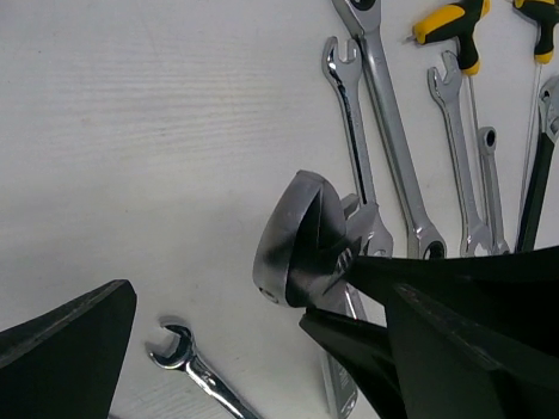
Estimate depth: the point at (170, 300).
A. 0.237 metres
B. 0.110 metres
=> A. 0.237 metres
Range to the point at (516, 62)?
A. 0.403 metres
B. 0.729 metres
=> A. 0.403 metres
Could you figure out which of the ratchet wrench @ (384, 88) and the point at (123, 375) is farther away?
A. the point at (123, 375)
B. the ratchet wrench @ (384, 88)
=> B. the ratchet wrench @ (384, 88)
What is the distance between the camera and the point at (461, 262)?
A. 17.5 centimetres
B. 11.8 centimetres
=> A. 17.5 centimetres
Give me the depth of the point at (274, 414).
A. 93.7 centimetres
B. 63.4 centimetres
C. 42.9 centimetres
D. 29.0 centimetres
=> D. 29.0 centimetres
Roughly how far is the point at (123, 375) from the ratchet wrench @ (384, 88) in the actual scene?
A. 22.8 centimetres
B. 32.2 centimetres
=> A. 22.8 centimetres
